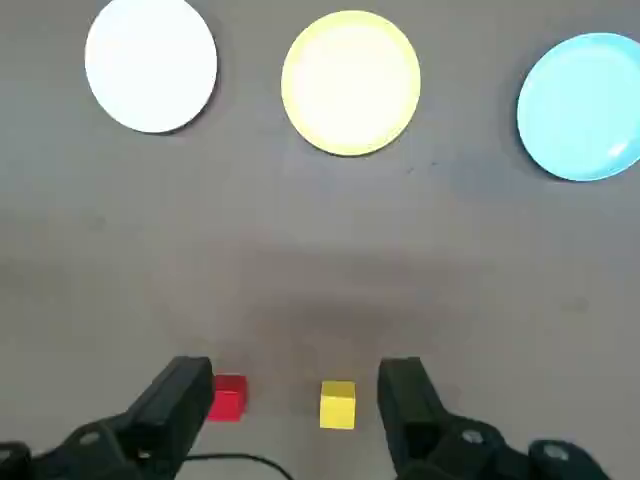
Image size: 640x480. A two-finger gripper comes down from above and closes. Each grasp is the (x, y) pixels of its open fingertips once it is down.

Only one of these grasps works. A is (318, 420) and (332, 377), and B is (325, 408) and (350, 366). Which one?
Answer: A

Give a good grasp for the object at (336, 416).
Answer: [[314, 400], [360, 402]]

